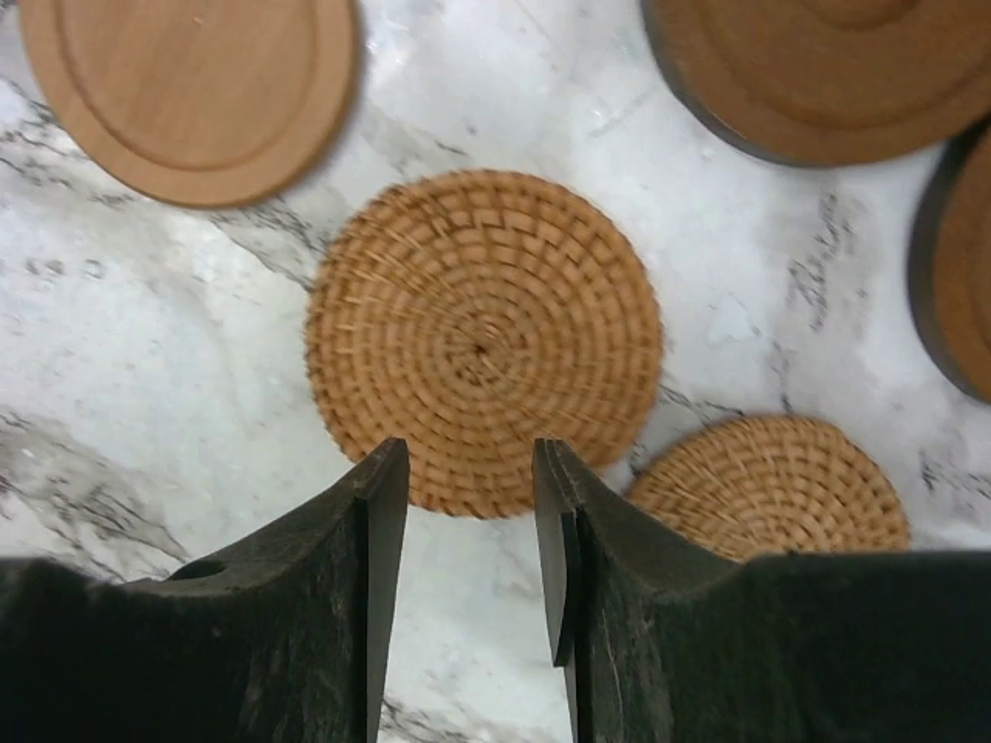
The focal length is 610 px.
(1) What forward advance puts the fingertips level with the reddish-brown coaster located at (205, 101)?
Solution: 83 millimetres
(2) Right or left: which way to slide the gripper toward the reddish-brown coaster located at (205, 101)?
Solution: Left
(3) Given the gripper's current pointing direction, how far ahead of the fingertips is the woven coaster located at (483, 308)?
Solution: 48 millimetres
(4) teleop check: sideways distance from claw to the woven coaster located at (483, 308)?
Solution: 3 millimetres to the right
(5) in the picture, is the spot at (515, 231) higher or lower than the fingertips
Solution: Higher
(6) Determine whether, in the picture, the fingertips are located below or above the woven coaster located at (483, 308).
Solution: Below
